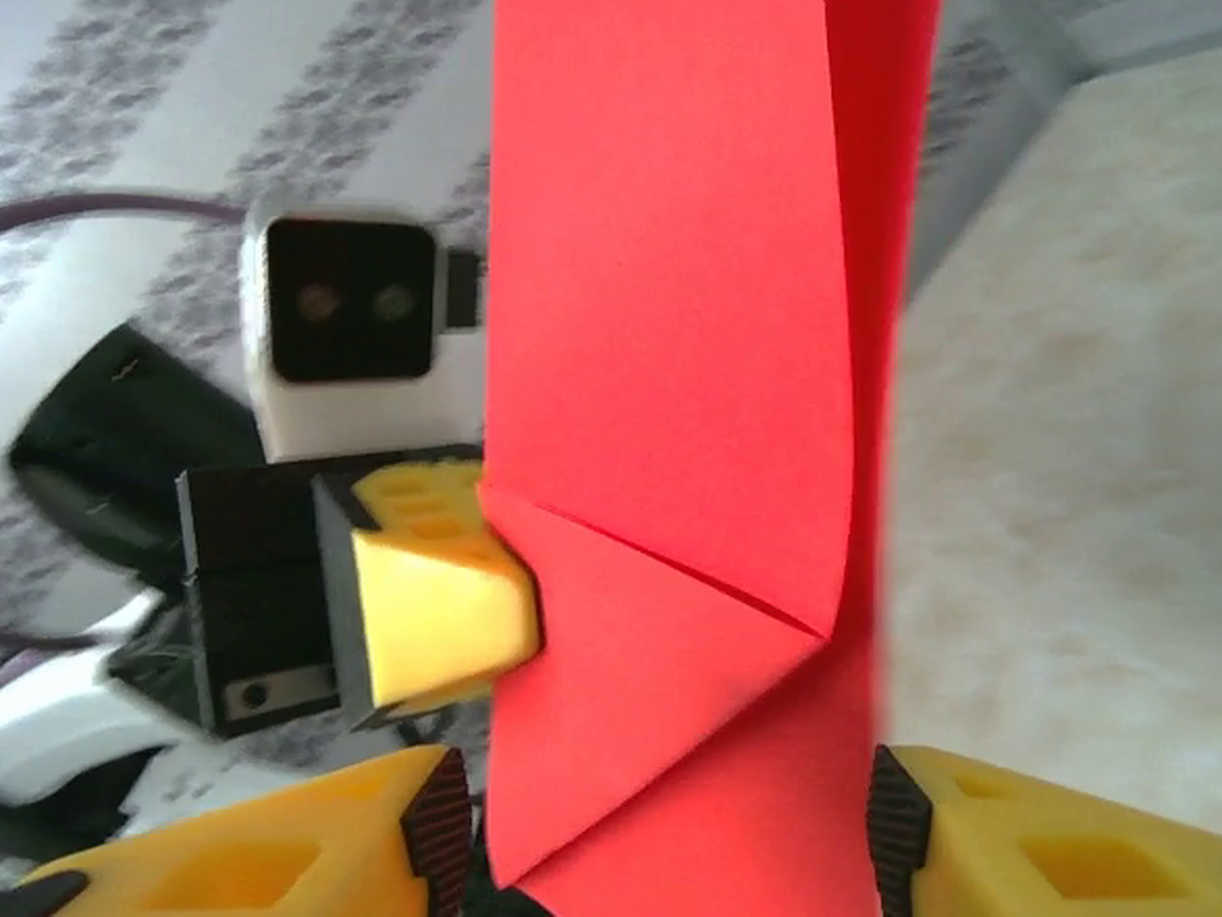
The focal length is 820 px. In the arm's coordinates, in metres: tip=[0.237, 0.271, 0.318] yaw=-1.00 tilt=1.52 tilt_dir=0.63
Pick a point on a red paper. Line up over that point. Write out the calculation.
Red paper: at (709, 129)
Going straight down, the gripper lands at: (839, 885)
Error right in the image ≈ 0.051 m, ignoring height (the point only appears left of the landing spot because of the viewpoint)
Error up in the image ≈ 0.043 m
Image right, in the arm's axes = (cos(yaw), sin(yaw)) = (cos(-1.00), sin(-1.00)) = (0.540, -0.841)
Image up, in the arm's axes = (-sin(yaw), cos(yaw)) = (0.841, 0.540)
Move = error right × image right + error up × image up = 0.051 × (0.540, -0.841) + 0.043 × (0.841, 0.540) = (0.064, -0.020) m
Target = tip + move = (0.237, 0.271) + (0.064, -0.020) = (0.301, 0.251) m
Length of the move = √(0.064² + (-0.020)²) = 0.067 m
Lined up before the move (within 0.02 m)? 0.067 ≥ 0.02, so no
